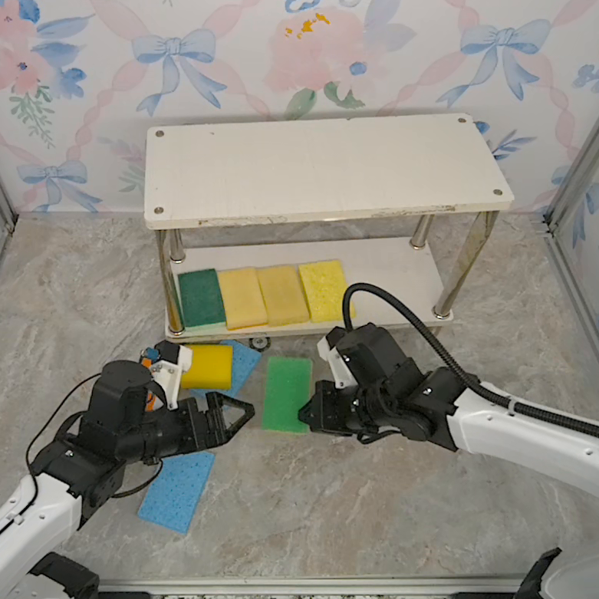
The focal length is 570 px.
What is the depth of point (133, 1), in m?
0.925
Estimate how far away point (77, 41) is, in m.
0.966
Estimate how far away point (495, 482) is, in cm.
87.8
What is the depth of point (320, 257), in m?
1.075
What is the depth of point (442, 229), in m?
1.207
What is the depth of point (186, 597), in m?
0.786
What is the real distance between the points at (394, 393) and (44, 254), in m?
0.800
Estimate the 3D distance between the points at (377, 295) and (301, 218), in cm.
15.6
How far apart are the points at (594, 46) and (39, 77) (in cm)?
95.9
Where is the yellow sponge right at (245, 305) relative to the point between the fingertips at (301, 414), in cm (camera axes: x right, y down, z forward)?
-8.3, -15.5, 13.5
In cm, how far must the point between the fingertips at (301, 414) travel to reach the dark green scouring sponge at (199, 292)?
28.3
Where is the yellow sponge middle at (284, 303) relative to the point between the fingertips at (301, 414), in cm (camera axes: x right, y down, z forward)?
-1.5, -15.8, 14.0
